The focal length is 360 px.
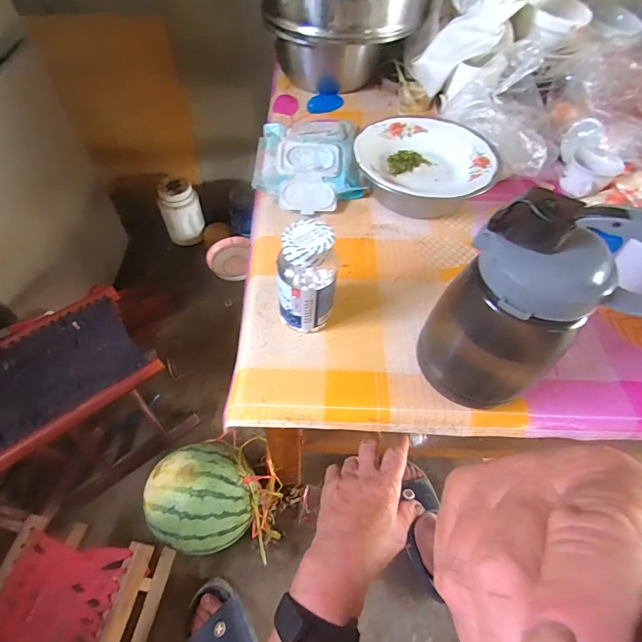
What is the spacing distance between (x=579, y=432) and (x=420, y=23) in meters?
0.750

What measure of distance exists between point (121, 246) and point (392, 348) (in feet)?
3.452

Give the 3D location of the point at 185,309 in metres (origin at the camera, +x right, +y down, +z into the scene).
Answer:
(-0.423, -0.037, 1.106)

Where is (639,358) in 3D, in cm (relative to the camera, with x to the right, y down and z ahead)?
(36.6, 4.3, 44.3)

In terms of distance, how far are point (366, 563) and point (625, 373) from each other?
1.158 feet

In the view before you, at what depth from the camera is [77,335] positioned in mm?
713

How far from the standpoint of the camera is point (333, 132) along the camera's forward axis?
0.624 metres

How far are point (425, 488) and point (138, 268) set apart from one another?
1.060 meters

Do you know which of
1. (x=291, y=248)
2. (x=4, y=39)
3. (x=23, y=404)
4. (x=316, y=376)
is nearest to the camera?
(x=291, y=248)

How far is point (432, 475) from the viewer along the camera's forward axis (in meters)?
0.864

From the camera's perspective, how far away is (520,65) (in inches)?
24.92

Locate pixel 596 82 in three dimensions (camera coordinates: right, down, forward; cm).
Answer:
(45.4, -39.6, 63.8)

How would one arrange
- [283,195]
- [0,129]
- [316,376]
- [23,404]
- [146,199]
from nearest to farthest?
[316,376] < [283,195] < [23,404] < [0,129] < [146,199]

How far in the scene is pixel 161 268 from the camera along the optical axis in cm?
119.1

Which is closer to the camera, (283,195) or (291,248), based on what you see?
(291,248)

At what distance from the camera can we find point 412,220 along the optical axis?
22.12 inches

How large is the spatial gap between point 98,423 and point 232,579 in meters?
0.466

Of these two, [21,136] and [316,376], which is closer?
[316,376]

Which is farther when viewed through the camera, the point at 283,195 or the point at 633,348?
the point at 283,195

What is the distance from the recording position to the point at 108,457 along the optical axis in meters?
0.850

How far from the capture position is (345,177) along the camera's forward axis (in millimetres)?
563

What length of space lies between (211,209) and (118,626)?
44.45 inches

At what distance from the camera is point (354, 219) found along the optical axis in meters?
0.556
